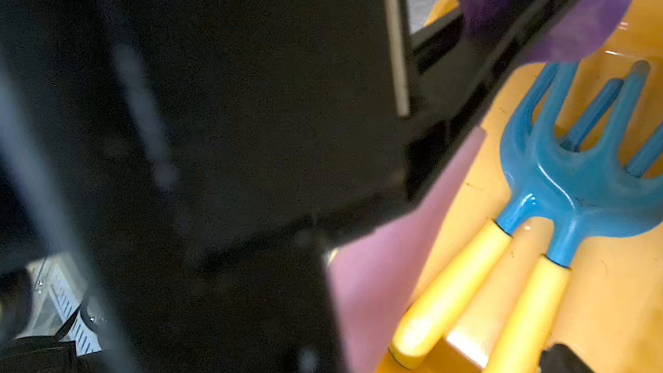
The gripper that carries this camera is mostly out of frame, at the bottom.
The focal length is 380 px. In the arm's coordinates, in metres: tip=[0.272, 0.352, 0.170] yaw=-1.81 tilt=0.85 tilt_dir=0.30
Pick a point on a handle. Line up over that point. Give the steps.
Handle: pixel (446, 296)
Going straight down, the gripper lands at: (511, 296)
Error right in the image ≈ -0.035 m
Error up in the image ≈ 0.000 m
Image right, in the arm's axes = (cos(yaw), sin(yaw)) = (cos(-1.81), sin(-1.81)) = (-0.237, -0.972)
Image up, in the arm's axes = (-sin(yaw), cos(yaw)) = (0.972, -0.237)
Move = error right × image right + error up × image up = -0.035 × (-0.237, -0.972) + 0.000 × (0.972, -0.237) = (0.008, 0.034) m
New position = tip + move = (0.272, 0.352) + (0.008, 0.034) = (0.280, 0.386) m
Distance to move = √(0.008² + 0.034²) = 0.035 m
Lined up already (within 0.02 m)? 0.035 ≥ 0.02, so no
